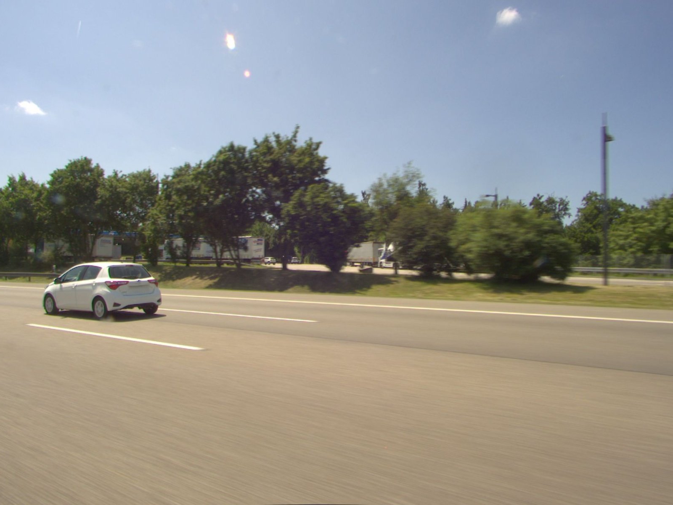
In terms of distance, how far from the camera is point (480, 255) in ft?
70.8

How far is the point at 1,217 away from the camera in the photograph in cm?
4658

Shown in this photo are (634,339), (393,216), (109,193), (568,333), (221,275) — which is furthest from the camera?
(109,193)

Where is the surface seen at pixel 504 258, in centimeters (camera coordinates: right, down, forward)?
(862, 29, 2185)

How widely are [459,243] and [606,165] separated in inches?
357

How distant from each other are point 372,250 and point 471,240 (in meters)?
42.8

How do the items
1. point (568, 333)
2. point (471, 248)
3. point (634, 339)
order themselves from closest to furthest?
point (634, 339) → point (568, 333) → point (471, 248)

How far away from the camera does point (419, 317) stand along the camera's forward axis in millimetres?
10967

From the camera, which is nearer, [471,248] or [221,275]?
[471,248]

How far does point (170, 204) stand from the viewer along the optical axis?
3516cm

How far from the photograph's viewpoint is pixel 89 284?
10758 millimetres

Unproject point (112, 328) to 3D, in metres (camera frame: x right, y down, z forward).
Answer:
(-5.06, 1.64, 9.05)

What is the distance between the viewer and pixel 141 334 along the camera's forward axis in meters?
8.23

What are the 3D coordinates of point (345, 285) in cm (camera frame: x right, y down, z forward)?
(50, 192, 2505)

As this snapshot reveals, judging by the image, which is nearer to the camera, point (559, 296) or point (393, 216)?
point (559, 296)

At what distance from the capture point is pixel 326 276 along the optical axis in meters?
27.0

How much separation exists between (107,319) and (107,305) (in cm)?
37

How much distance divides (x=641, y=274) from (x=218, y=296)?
37770mm

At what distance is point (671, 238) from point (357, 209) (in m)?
29.9

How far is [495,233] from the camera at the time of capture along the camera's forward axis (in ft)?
70.7

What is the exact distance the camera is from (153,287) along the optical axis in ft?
33.1

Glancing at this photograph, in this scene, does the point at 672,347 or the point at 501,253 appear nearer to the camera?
the point at 672,347

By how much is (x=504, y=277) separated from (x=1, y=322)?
20785 millimetres
